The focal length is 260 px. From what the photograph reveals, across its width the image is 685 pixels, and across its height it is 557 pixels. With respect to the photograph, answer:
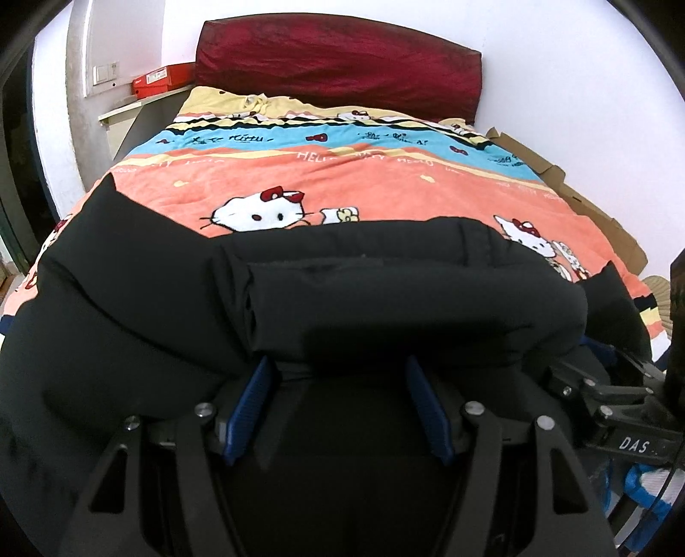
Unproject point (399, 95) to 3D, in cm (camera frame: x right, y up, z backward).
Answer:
(28.9, 93.0, -99.5)

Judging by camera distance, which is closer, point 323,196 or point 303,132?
point 323,196

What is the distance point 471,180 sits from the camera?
614 mm

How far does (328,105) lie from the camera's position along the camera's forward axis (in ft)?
3.30

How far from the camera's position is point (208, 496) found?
1.58 inches

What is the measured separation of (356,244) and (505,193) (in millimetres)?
683

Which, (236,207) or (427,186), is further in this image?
(427,186)

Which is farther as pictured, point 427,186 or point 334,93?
point 334,93

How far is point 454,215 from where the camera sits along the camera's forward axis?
44.0 cm

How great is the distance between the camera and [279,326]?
0.360 ft

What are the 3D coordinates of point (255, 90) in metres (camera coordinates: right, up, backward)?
(-0.380, 0.902, -0.903)

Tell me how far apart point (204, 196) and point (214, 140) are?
415 mm

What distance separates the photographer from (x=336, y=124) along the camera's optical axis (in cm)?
77.5

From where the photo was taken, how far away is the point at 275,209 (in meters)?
0.36

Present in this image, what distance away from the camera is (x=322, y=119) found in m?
0.82

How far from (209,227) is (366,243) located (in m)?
0.25

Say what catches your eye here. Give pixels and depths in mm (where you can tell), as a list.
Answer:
- bulky black padded jacket (385,300): 108 mm
- red box (160,79)
- dark red headboard (342,64): 871 mm

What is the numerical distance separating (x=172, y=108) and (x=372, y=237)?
1.27 m
